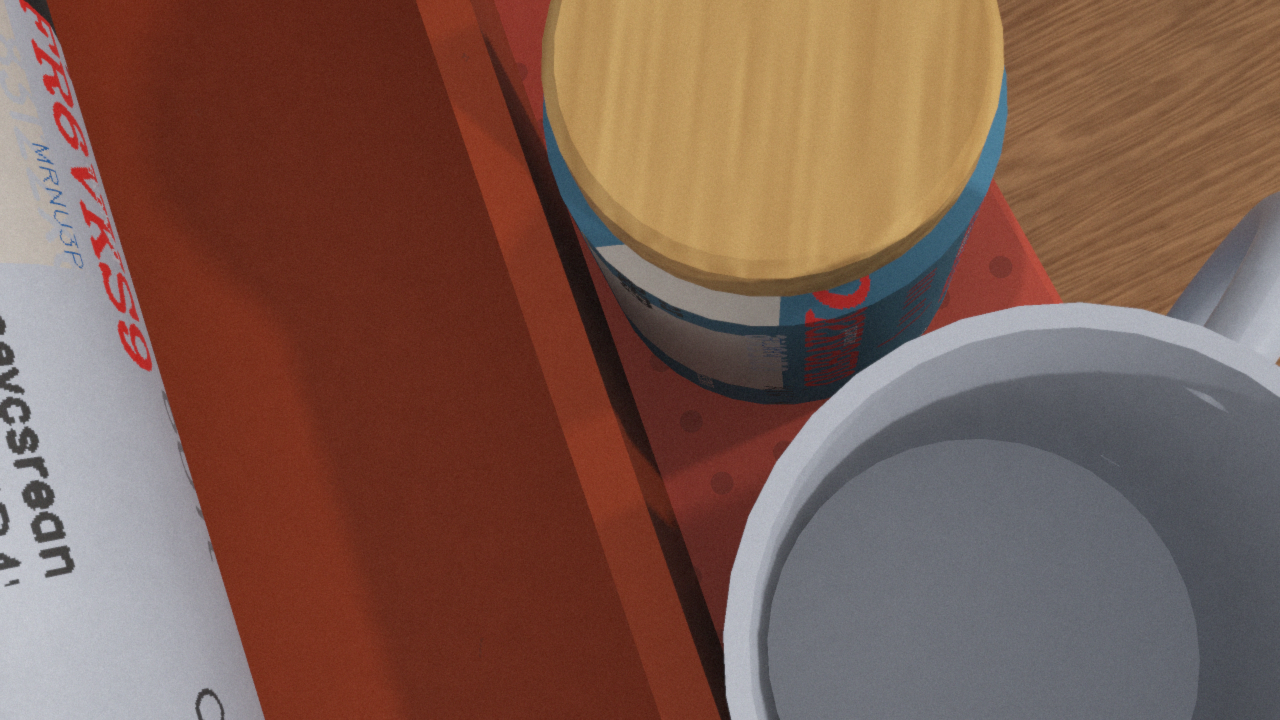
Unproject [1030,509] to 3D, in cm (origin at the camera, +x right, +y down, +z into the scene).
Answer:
(7.1, 2.7, 29.3)

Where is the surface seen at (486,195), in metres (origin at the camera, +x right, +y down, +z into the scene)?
(-0.023, -0.024, 0.239)

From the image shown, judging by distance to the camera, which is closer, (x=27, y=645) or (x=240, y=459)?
(x=27, y=645)

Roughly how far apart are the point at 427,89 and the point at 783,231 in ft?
0.435

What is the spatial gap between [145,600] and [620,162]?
8.1cm

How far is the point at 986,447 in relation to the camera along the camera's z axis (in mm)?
296

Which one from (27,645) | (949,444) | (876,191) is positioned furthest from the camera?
(949,444)

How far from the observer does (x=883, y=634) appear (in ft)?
0.957

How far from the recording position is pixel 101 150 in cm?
32.4

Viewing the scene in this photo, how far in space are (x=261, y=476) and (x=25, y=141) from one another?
0.111 metres

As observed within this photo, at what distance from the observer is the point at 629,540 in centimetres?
22.8

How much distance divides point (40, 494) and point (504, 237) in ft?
0.253

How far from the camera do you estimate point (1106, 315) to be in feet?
0.632

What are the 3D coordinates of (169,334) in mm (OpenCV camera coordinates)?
(-92, -5, 316)

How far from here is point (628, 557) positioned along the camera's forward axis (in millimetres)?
228

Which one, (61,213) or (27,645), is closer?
(27,645)

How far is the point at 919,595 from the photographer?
0.292 metres

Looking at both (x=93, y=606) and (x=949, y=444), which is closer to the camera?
(x=93, y=606)

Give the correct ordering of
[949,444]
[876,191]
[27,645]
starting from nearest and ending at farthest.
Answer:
[27,645]
[876,191]
[949,444]

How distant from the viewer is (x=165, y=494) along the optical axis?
0.689 ft

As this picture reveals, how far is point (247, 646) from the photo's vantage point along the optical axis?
304 millimetres

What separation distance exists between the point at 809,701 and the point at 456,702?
0.065m

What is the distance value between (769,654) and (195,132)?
15.2cm
